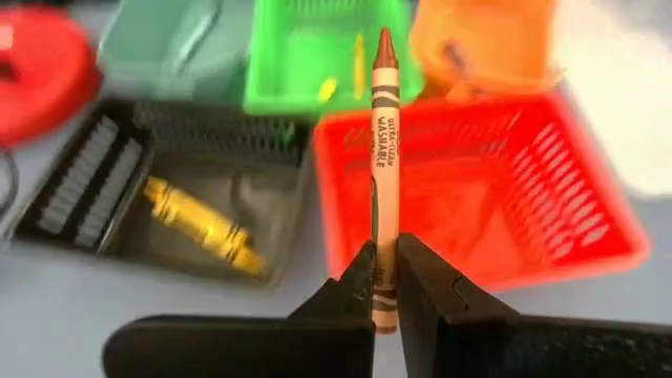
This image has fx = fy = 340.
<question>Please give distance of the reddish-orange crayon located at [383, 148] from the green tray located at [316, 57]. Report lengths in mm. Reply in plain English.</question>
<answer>From the reddish-orange crayon located at [383, 148] to the green tray located at [316, 57] it is 233 mm.</answer>
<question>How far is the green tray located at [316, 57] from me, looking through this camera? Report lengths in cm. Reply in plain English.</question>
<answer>The green tray located at [316, 57] has a depth from the camera of 30 cm.</answer>
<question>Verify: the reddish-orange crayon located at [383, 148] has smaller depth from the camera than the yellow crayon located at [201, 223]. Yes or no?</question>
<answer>yes</answer>
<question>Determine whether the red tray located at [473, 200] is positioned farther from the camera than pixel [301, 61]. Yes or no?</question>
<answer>no</answer>
